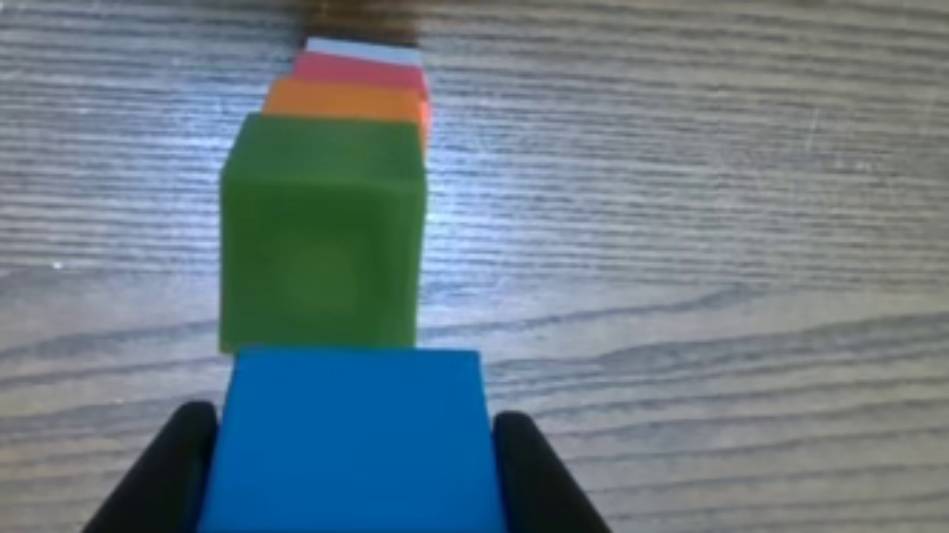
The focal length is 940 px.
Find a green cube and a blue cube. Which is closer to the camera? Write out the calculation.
Green cube: at (329, 235), depth ≈ 12.4 cm
Blue cube: at (354, 503), depth ≈ 7.8 cm
Comparison: 7.8 < 12.4
Answer: blue cube
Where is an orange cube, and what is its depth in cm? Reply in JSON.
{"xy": [354, 98], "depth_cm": 15.5}
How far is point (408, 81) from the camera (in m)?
0.179
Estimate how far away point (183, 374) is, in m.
0.244
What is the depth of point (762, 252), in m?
0.231
